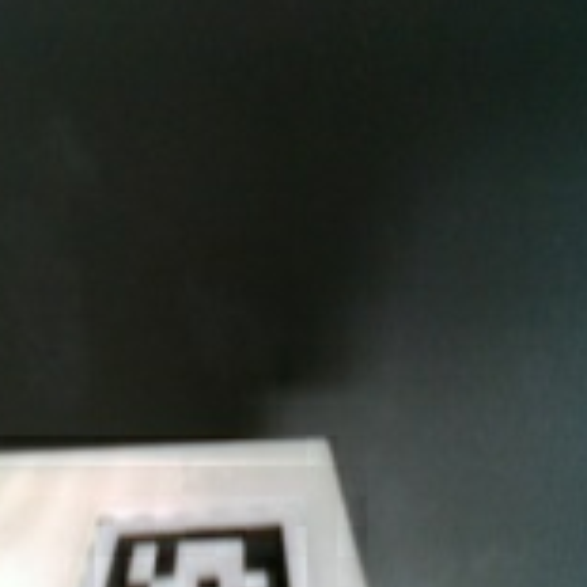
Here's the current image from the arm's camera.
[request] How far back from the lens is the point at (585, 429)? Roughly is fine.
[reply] 11 centimetres
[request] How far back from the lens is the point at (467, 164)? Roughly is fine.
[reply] 10 centimetres
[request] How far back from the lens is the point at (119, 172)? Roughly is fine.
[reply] 10 centimetres
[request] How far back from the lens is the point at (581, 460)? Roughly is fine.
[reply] 12 centimetres
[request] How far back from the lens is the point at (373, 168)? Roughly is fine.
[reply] 10 centimetres
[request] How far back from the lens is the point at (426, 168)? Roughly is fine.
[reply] 10 centimetres
